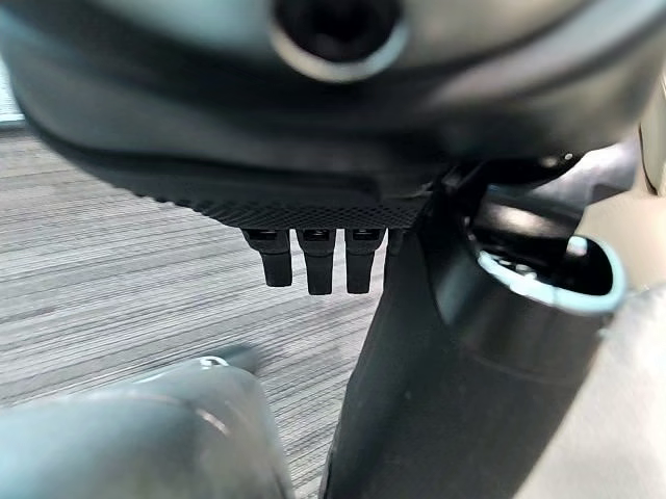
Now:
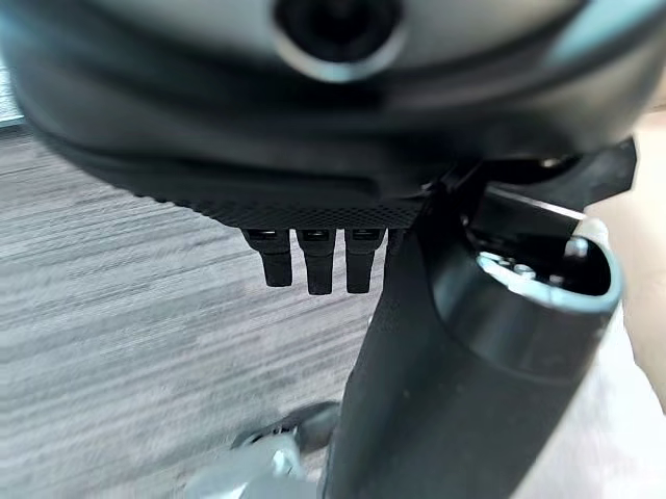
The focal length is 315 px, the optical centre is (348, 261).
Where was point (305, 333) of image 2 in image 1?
hidden
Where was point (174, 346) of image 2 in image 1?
[264, 354]
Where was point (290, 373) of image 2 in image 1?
hidden
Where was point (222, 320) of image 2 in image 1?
[306, 330]
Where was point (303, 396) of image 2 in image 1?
hidden
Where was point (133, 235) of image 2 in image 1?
[221, 244]
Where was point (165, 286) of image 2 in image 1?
[254, 296]
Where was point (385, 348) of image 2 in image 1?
on the gripper
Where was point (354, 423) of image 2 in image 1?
on the gripper
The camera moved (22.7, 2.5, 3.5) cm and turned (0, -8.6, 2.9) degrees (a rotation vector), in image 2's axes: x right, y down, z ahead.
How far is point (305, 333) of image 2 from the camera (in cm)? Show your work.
Match in image 1: hidden, so can't triangulate
Estimated depth ≈ 54.1 cm
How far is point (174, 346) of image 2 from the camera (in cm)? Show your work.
Match in image 1: (264, 354)
Lens distortion: small
Without the rotation = (264, 354) rotated by (0, 8.6, -2.9) degrees = (318, 354)
Disparity in x = 318 - 174 = 144 px
Pixels from centre = 318 - 348 = -30 px
Depth = (focal length × move right - pixels from centre × move ahead) / disparity = (315 × 22.7 - (-30) × 3.5) / 144 = (7150.5 - (-105)) / 144 = 7255.5 / 144 = 50.4 cm
